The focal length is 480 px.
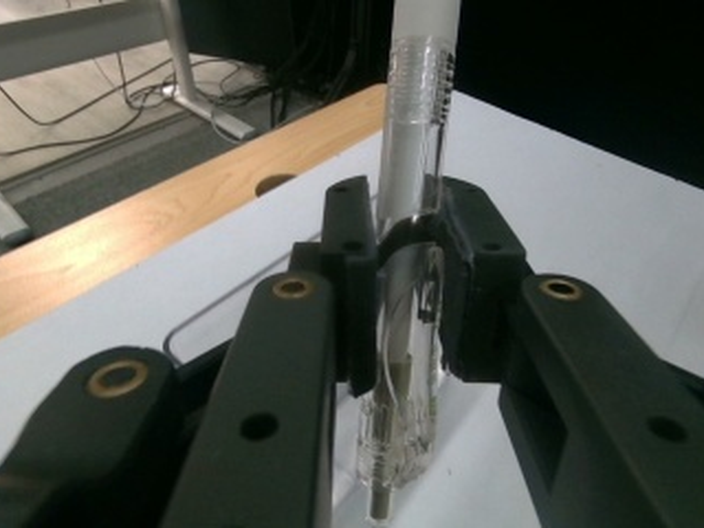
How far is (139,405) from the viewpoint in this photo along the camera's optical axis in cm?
5.9

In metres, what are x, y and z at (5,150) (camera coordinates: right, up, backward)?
(-1.100, 0.360, -1.540)

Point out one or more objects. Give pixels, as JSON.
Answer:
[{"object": "clear pen", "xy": [412, 166]}]

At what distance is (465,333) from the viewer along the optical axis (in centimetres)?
8.8

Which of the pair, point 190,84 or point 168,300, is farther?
point 190,84

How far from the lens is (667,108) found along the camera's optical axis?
865mm

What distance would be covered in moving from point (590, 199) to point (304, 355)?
0.41 meters

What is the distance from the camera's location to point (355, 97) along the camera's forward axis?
0.57 m

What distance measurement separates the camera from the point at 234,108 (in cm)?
183.5

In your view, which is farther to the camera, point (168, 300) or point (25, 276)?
point (25, 276)

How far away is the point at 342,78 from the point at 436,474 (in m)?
1.48

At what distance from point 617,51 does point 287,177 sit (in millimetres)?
797

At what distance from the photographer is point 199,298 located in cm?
31.0

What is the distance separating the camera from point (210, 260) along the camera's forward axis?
1.101 feet

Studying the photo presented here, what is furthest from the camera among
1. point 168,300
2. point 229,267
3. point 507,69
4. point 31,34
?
point 31,34

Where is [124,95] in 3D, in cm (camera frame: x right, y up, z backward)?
(-87.1, 64.5, -184.7)

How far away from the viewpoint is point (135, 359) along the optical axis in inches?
2.65

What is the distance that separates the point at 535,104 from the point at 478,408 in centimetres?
99.3
